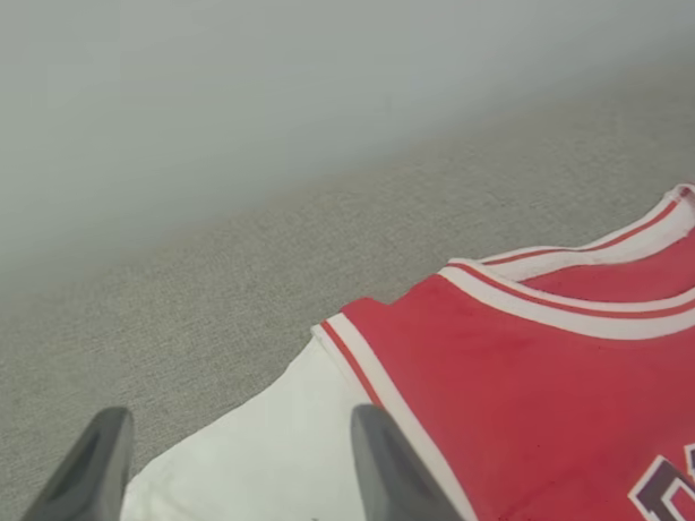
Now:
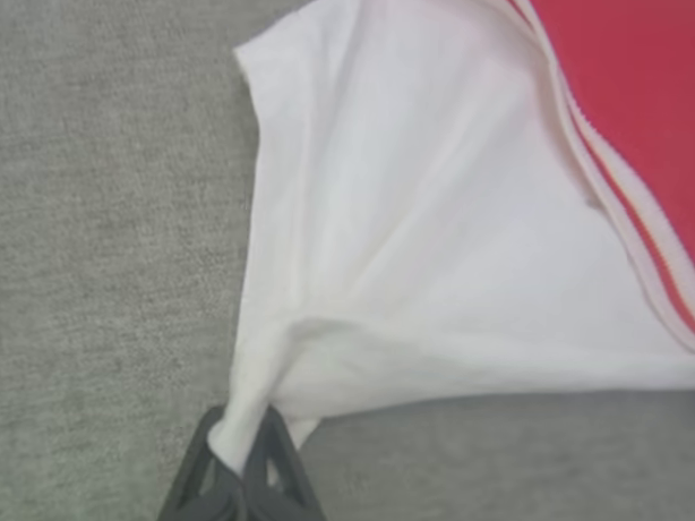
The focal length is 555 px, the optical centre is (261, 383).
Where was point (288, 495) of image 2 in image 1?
moved
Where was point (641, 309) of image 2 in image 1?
out of view
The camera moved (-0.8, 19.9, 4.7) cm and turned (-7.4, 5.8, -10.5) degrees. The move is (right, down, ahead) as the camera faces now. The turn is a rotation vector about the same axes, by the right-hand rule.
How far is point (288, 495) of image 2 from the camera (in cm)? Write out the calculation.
Same point in image 1: it moved, so can't triangulate
Depth by eye ≈ 8.2 cm
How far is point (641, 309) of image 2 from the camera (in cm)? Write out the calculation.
Same point in image 1: out of view, so can't triangulate
Depth by eye ≈ 12.6 cm
